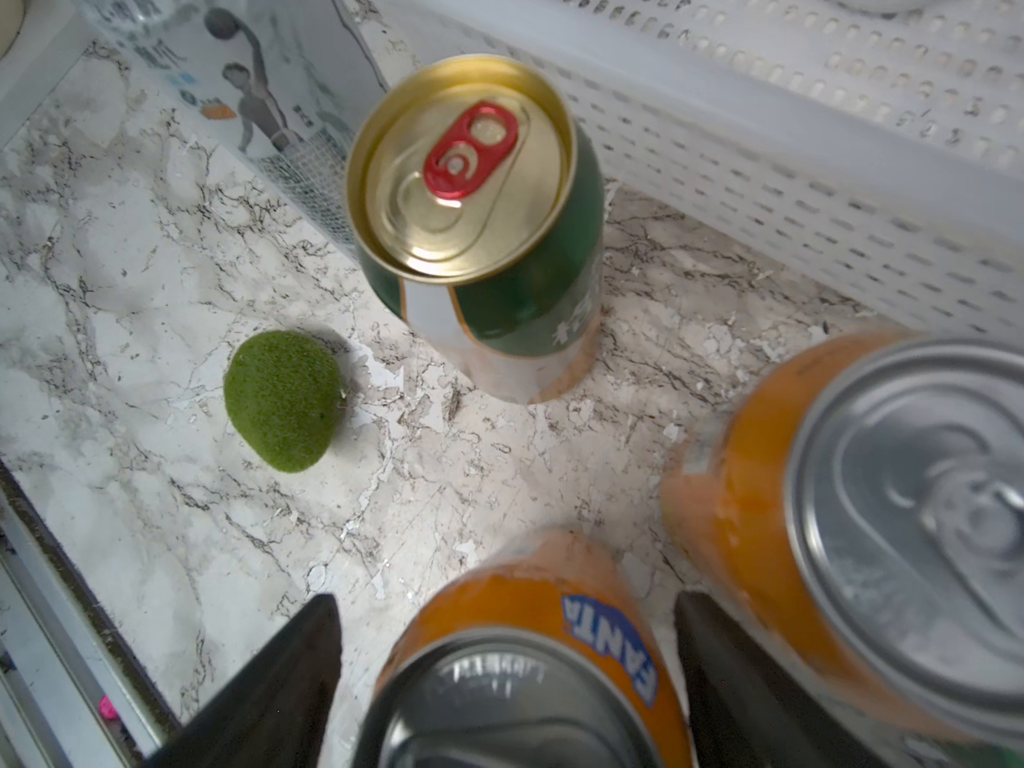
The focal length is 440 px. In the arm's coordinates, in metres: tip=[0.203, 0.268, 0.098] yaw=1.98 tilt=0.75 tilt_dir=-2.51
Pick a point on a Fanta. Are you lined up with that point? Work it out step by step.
Fanta: at (544, 635)
Where the gripper would land if it went straight down: (500, 624)
Gap right in the image: about 0.012 m
Gap up in the image: about 0.005 m (measured in the arm's xy plane; from this camera angle, the point appears below the landing spot)
Image right, in the arm's axes = (cos(yaw), sin(yaw)) = (cos(1.98), sin(1.98)) = (-0.398, 0.917)
Image up, in the arm's axes = (-sin(yaw), cos(yaw)) = (-0.917, -0.398)
Move = gap right * image right + gap up * image up = 0.012 * (-0.398, 0.917) + 0.005 * (-0.917, -0.398) = (-0.009, 0.009) m
New position = tip + move = (0.203, 0.268) + (-0.009, 0.009) = (0.194, 0.277) m
Distance to move = sqrt((-0.009)^2 + 0.009^2) = 0.013 m
Lined up (within 0.02 m)? 0.013 < 0.02, so yes
